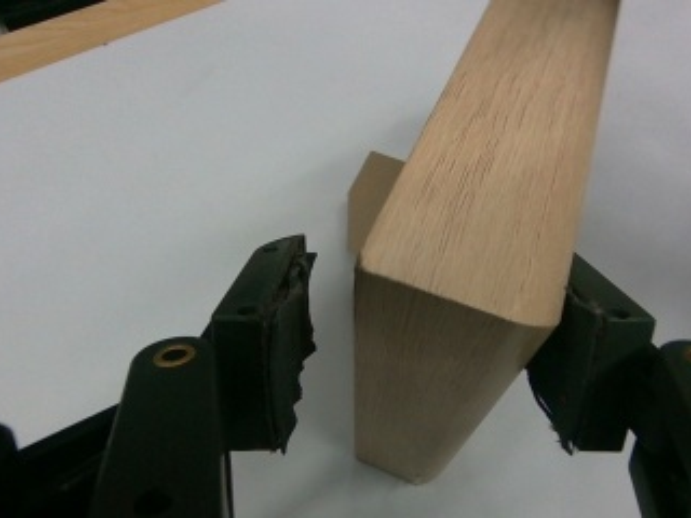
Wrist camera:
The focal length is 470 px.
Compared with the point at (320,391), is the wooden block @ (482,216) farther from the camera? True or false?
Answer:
False.
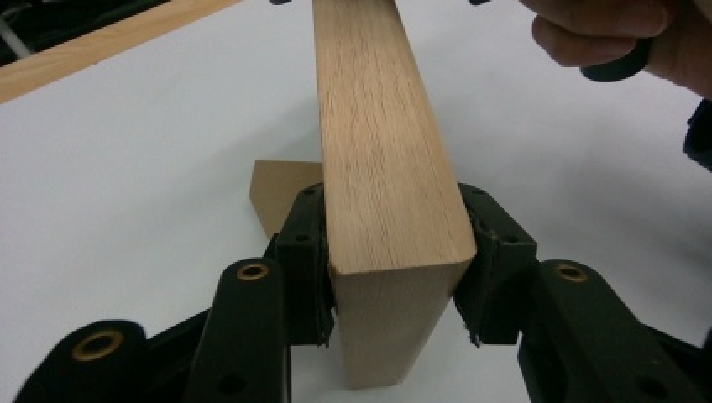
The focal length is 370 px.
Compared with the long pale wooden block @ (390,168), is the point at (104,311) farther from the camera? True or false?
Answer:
True.
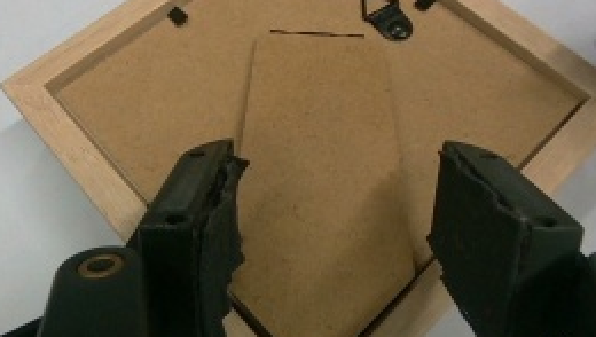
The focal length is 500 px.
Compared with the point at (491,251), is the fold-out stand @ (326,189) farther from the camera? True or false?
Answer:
True.
